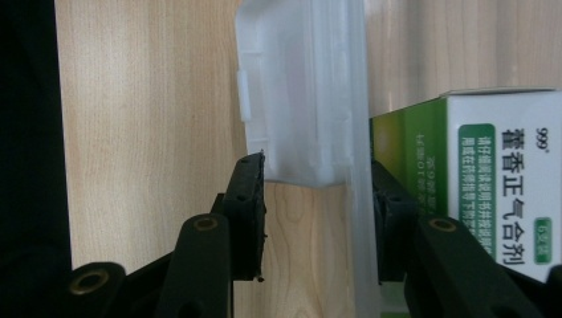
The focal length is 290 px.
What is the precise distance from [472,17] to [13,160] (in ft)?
1.029

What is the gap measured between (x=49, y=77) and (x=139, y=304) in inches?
8.75

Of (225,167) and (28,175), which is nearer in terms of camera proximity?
(225,167)

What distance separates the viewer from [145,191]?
16.5 cm

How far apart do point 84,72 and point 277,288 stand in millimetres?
166

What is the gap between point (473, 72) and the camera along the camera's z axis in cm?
16.2

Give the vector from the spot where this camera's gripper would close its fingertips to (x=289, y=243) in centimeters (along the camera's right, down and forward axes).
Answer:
(-0.4, 4.2, 5.4)

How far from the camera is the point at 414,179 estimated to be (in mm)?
75

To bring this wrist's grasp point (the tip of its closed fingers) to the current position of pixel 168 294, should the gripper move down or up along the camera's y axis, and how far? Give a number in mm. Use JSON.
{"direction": "down", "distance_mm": 17}

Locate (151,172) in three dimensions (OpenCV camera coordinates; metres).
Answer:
(-0.074, 0.008, 0.165)

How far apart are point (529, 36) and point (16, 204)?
34.6 centimetres

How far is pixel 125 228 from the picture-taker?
0.545ft

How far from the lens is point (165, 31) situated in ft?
0.528

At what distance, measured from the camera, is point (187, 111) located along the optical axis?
163 mm

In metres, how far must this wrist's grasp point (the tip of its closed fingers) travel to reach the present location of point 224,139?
0.068

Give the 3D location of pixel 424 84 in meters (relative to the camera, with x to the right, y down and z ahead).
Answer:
(0.082, -0.042, 0.162)

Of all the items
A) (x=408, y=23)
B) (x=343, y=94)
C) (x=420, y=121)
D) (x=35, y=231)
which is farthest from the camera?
(x=35, y=231)

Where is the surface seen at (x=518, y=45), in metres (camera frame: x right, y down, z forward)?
(0.134, -0.064, 0.161)

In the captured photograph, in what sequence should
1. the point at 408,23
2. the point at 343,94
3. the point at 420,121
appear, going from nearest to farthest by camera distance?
the point at 343,94
the point at 420,121
the point at 408,23

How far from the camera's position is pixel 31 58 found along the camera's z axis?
209 mm

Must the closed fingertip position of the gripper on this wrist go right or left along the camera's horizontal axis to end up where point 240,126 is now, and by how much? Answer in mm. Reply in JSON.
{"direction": "left", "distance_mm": 31}

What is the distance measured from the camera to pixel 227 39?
6.35 inches

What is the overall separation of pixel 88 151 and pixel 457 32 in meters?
0.220

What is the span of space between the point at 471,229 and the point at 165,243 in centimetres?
15.2

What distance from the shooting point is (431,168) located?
0.078m

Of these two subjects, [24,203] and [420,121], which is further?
[24,203]
